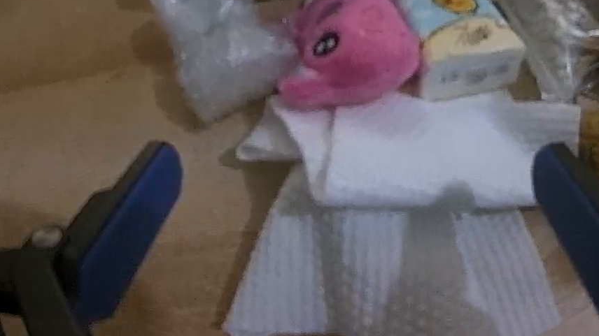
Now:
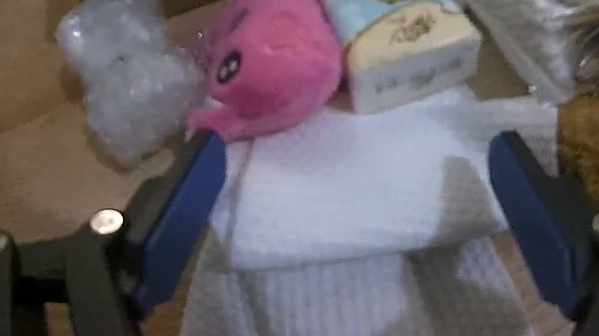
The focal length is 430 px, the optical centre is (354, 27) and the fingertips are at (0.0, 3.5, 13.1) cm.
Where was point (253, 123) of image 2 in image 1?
[342, 91]
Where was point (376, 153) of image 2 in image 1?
[438, 131]
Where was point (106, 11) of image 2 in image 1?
out of view
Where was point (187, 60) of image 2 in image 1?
[281, 35]
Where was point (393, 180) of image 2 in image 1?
[451, 154]
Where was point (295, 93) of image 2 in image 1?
[385, 69]
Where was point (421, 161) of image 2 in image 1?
[474, 143]
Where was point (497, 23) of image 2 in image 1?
[529, 36]
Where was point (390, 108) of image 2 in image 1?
[447, 99]
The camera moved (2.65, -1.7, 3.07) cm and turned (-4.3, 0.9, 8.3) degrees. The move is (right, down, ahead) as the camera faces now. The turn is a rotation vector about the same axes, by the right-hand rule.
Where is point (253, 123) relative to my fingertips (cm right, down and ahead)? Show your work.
In image 1: (342, 91)
Lens distortion: small
With the camera's turn undone = (342, 91) rotated by (4.3, -0.9, -8.3) degrees = (342, 60)
Disparity in x = 342 − 253 = 89 px
Pixels from centre = 342 − 354 = -12 px
Depth = (focal length × move right − pixels from centre × move ahead) ÷ disparity = (430 × 2.65 − (-12) × 3.07) ÷ 89 = (1139.5 − (-36.84)) ÷ 89 = 1176.34 ÷ 89 = 13.2 cm
Right of the camera ≈ -3.2 cm
Down from the camera ≈ 3.1 cm
Offset = (right, down, depth) − fingertips = (-3.2, 3.1, 13.2) − (0.0, 3.5, 13.1) = (-3.2, -0.4, 0.1) cm
Is that point where the fingertips would close? maybe
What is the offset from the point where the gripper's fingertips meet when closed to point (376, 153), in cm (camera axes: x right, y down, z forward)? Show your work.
In image 1: (438, 131)
Lens distortion: small
With the camera's turn undone = (438, 131) rotated by (4.3, -0.9, -8.3) degrees = (441, 85)
Disparity in y = 85 − 153 = -68 px
Pixels from centre = 85 − 27 = 58 px
Depth = (focal length × move down − pixels from centre × move ahead) ÷ disparity = (430 × (-1.7) − 58 × 3.07) ÷ (-68) = (-731 − 178.06) ÷ (-68) = -909.06 ÷ (-68) = 13.4 cm
Right of the camera ≈ 0.7 cm
Down from the camera ≈ 4.1 cm
Offset = (right, down, depth) − fingertips = (0.7, 4.1, 13.4) − (0.0, 3.5, 13.1) = (0.7, 0.6, 0.3) cm
Is that point where the fingertips would close? yes
